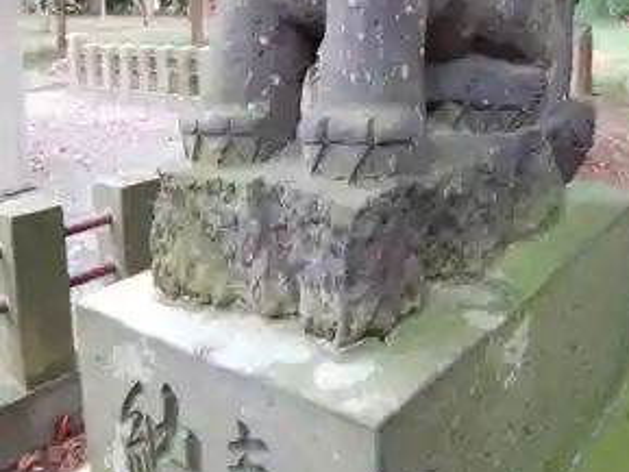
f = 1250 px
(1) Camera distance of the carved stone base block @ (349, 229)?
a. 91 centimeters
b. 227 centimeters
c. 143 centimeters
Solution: c
